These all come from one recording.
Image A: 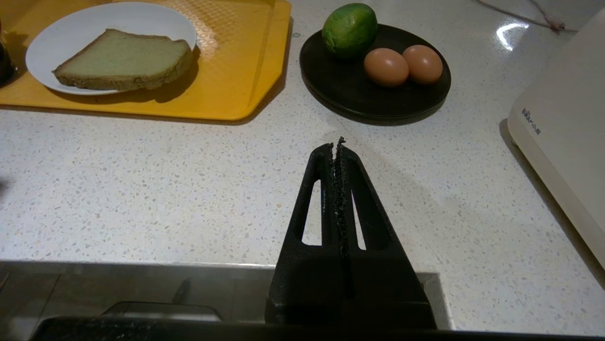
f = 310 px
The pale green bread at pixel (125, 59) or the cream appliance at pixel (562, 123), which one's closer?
the cream appliance
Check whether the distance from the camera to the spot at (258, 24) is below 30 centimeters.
no
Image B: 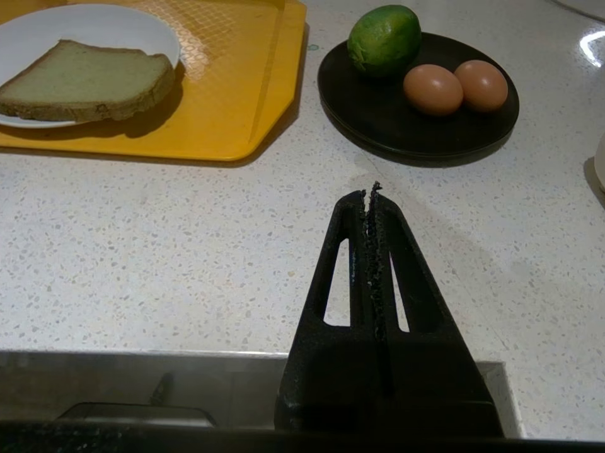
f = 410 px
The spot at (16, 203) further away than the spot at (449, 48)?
no
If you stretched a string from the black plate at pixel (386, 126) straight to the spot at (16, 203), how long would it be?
~31.8 centimeters
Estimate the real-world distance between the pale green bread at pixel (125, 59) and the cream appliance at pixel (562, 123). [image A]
~47.7 centimeters
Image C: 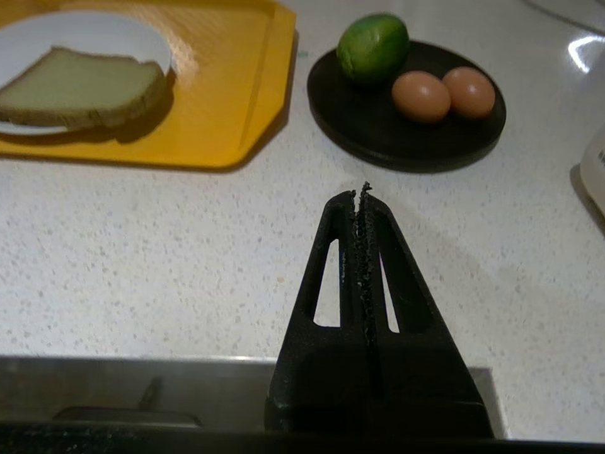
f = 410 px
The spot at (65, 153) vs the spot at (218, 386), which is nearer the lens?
the spot at (218, 386)
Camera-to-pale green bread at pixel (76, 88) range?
~37.3 centimeters
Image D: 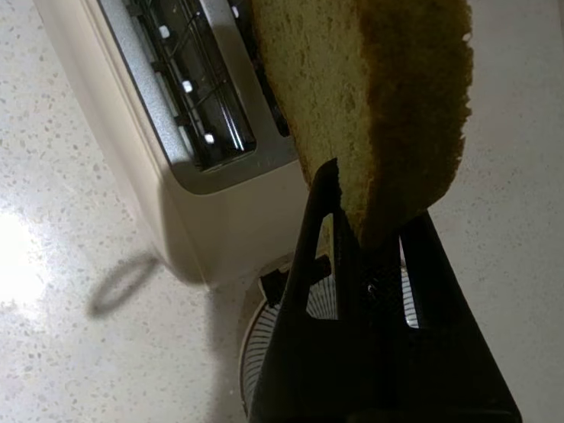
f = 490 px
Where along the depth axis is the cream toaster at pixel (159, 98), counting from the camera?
~21.1 centimeters
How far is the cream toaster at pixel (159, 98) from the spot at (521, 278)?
~42.8 centimeters
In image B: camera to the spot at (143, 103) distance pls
~35.6 centimeters
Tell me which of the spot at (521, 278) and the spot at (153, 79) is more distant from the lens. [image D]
the spot at (521, 278)
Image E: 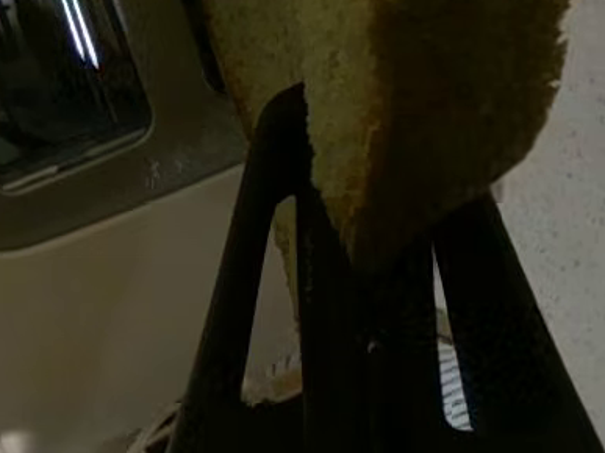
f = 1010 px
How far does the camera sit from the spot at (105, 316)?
~17.1 centimeters
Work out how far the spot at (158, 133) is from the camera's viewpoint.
~17.2 centimeters
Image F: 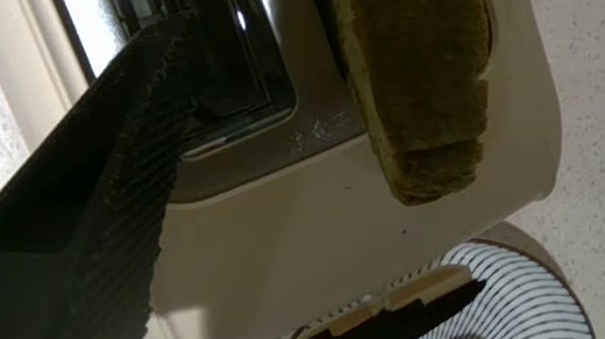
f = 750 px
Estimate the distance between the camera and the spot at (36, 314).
~7.4 centimeters
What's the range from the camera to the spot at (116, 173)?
~8.9 centimeters
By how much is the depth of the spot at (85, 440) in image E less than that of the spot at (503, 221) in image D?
30.3 centimeters
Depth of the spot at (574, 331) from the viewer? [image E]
~43.3 centimeters
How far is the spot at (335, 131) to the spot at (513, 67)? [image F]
~4.9 centimeters
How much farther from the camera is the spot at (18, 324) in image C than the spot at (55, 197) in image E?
11.1 centimeters
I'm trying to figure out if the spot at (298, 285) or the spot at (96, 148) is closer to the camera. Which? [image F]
the spot at (96, 148)
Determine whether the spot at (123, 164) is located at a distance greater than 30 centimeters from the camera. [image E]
no
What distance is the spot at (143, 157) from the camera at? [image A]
~32.1 centimeters
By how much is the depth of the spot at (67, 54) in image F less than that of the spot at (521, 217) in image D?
33.4 centimeters
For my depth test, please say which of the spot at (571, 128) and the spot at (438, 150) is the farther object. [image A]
the spot at (438, 150)
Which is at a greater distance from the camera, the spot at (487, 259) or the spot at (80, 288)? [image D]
the spot at (487, 259)
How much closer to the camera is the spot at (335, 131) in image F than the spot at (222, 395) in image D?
22.3 centimeters
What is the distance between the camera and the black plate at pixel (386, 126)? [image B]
~37.2 centimeters
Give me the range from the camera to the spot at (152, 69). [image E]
~17.0 centimeters
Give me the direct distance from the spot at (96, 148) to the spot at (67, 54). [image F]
~6.7 centimeters
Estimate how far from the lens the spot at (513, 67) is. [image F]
~18.4 centimeters
